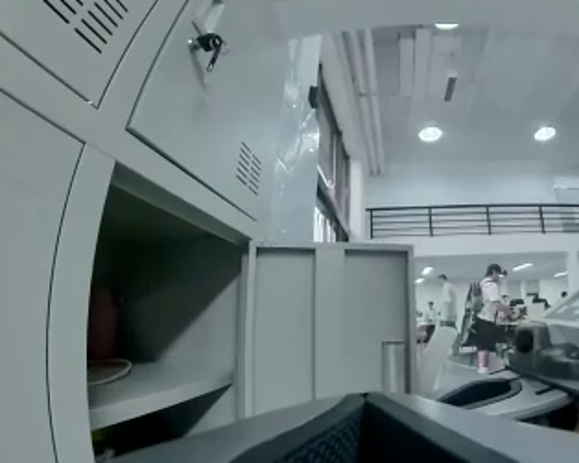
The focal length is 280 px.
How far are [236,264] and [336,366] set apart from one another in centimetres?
23.8

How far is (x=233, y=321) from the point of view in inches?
18.24

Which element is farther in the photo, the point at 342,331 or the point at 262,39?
the point at 262,39

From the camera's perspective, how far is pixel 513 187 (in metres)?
4.93

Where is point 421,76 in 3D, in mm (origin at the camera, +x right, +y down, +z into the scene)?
(2103, -2712, 4114)

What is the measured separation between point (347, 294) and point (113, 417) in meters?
0.34

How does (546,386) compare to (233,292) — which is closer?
(546,386)

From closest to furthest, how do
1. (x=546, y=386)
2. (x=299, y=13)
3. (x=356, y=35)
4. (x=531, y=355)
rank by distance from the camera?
(x=546, y=386) < (x=531, y=355) < (x=299, y=13) < (x=356, y=35)

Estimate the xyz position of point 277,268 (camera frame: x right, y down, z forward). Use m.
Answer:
(-0.019, 0.057, 0.436)

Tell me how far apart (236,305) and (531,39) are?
525.0cm

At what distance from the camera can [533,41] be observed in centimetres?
277.6

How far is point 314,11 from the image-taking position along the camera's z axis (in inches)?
49.64

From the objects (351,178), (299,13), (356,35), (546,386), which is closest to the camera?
(546,386)

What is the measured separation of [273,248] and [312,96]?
237.2 cm

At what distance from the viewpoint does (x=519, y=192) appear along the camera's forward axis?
15.949 ft

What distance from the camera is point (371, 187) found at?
6.26 metres

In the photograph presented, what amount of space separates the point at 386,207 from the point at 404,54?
3.20 metres

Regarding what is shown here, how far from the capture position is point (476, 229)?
5130mm

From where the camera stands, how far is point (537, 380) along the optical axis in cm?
12.2

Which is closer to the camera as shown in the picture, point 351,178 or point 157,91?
point 157,91

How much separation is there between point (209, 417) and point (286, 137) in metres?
0.62

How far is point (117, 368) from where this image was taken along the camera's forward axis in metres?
0.39

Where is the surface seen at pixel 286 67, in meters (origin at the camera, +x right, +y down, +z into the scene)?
(-0.018, -0.373, 0.604)
